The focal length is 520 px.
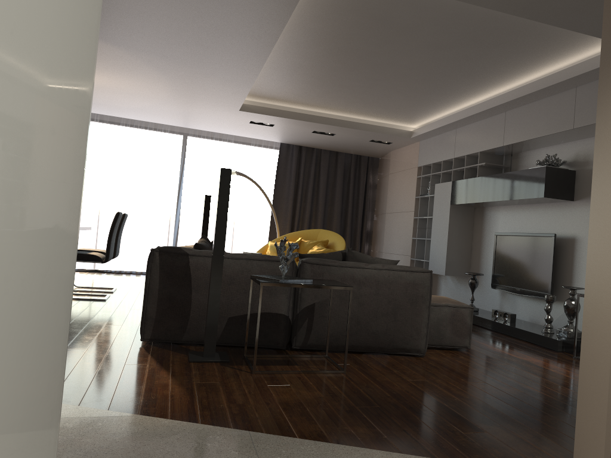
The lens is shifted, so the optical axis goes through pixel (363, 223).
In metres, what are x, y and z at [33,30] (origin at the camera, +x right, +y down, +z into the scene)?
(-0.50, -0.29, 0.80)

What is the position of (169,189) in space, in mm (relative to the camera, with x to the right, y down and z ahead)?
(-3333, -594, 9043)

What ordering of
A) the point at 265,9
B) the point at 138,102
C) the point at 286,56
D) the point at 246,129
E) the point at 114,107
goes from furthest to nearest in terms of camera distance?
the point at 246,129 → the point at 114,107 → the point at 138,102 → the point at 286,56 → the point at 265,9

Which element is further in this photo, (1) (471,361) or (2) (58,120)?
(1) (471,361)

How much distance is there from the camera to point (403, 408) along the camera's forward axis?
9.08ft

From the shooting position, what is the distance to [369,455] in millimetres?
2114

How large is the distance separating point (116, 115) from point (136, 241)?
210 cm

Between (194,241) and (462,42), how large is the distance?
628 cm

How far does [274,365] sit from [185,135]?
6.72m

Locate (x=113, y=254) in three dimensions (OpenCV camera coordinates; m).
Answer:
(-3.00, 0.37, 6.30)

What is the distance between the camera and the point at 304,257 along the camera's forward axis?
13.9ft

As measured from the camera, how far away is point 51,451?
103cm

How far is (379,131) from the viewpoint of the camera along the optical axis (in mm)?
7855

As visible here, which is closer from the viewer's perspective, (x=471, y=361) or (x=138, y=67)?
(x=471, y=361)

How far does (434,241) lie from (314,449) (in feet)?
18.0

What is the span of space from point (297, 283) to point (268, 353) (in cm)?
78

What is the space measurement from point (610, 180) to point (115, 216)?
5179mm

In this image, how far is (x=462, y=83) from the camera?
5795 millimetres

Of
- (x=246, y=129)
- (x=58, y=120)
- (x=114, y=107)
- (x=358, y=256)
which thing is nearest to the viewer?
(x=58, y=120)

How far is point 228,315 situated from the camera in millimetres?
3780

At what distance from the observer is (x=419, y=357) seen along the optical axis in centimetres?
407

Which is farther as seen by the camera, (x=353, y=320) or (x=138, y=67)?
(x=138, y=67)

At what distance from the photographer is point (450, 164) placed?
748 cm
